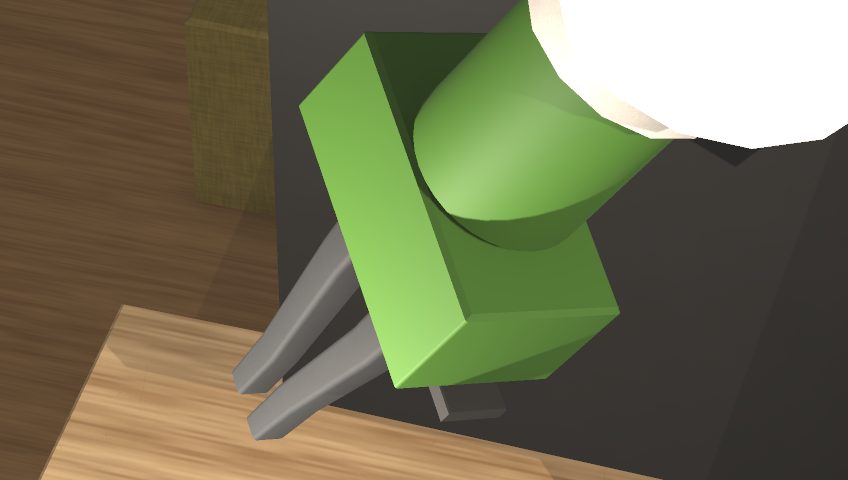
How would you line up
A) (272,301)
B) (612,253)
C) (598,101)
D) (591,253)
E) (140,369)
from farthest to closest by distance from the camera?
(272,301)
(140,369)
(612,253)
(591,253)
(598,101)

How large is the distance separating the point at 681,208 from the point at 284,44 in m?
0.168

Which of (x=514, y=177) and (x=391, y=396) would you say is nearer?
(x=514, y=177)

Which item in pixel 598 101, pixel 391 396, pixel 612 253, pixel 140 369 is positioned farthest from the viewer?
pixel 140 369

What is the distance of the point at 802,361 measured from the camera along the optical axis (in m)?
1.332

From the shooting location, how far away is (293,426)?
1.115 meters

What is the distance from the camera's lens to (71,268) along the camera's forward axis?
2735mm

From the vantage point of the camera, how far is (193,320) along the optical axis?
5.276ft

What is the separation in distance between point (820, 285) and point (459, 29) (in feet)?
0.580

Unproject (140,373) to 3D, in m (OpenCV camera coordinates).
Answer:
(-0.136, 0.064, 1.583)

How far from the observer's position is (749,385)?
53.15 inches

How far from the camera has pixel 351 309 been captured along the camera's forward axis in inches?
54.67

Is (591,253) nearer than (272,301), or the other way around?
(591,253)

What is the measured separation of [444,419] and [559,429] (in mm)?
386

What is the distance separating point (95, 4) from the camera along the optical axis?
2973 millimetres

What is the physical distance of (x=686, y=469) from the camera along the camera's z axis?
4.581ft

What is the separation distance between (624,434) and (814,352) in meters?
0.105

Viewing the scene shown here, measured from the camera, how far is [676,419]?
1.377 meters

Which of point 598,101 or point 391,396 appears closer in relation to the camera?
point 598,101

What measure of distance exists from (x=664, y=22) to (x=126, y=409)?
0.728 metres

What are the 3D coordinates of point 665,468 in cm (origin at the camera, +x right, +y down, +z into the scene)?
(10.2, 9.7, 140.0)

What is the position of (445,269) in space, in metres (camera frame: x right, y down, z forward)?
(0.006, 0.009, 0.986)

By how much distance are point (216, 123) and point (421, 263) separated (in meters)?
1.732
